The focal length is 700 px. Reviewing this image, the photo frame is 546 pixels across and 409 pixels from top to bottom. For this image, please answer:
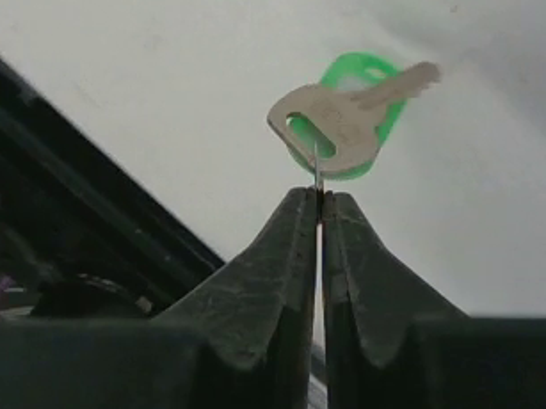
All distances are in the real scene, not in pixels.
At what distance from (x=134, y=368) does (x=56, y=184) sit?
266 millimetres

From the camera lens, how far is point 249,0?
20.4cm

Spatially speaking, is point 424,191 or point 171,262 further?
point 171,262

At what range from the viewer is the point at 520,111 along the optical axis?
202 mm

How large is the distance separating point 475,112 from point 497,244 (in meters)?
0.057

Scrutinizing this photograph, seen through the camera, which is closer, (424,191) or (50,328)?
(50,328)

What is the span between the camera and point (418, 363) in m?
0.033

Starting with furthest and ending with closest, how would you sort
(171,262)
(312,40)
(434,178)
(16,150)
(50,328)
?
(171,262), (16,150), (434,178), (312,40), (50,328)

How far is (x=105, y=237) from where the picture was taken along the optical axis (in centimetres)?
29.7

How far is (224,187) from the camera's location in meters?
0.264

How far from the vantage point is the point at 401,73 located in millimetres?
198

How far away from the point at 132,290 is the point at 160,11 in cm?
12.9

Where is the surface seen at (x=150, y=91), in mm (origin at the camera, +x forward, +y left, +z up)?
(241, 42, 39)

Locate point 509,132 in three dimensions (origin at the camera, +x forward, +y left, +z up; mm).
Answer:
(208, -72, 22)

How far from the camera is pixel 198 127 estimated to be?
24.7 centimetres

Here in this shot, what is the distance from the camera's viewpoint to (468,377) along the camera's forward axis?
3.2 cm

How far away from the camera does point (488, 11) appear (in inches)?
7.19

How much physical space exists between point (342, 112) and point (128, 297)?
0.162m

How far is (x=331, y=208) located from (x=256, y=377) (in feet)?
0.274

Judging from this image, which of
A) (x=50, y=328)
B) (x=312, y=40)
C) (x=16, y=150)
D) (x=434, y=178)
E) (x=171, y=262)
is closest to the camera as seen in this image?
(x=50, y=328)

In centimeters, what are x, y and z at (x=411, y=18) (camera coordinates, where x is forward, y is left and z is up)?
(19.1, -3.9, 5.2)

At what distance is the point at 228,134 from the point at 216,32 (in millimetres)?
41

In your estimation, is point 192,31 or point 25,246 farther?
point 25,246
